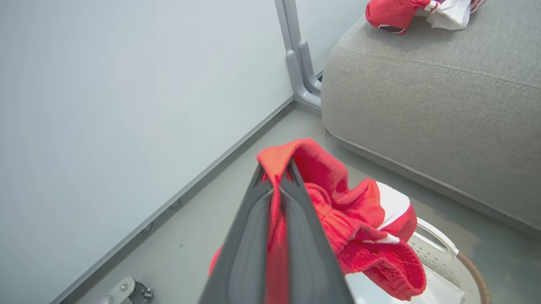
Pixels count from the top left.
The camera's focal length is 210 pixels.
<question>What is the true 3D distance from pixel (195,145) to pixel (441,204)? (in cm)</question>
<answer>65.9 centimeters</answer>
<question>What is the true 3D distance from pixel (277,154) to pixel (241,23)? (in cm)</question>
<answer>54.6 centimeters</answer>
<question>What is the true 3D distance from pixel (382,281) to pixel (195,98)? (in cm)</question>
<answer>52.8 centimeters</answer>
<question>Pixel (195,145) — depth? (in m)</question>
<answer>0.582 meters</answer>
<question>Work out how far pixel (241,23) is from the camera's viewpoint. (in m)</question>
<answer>0.517 meters</answer>
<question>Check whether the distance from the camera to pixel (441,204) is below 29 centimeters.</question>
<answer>no</answer>
